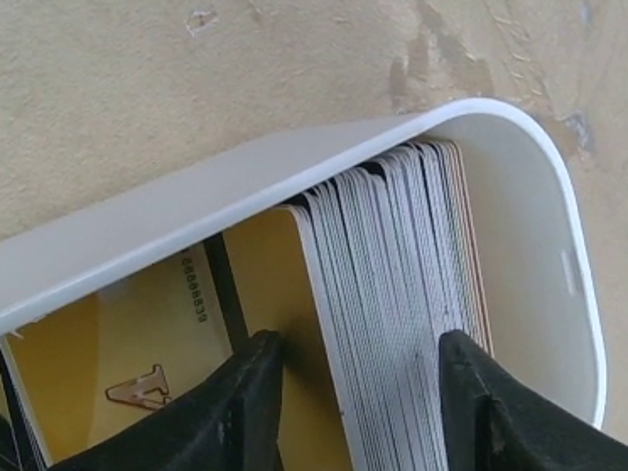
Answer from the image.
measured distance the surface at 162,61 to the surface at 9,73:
3.7 centimeters
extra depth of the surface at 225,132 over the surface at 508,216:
3.2 centimeters
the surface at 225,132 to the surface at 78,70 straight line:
4.0 centimeters
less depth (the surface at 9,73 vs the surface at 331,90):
The surface at 9,73
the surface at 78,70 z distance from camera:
16.7 centimeters
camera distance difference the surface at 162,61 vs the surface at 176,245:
8.0 centimeters
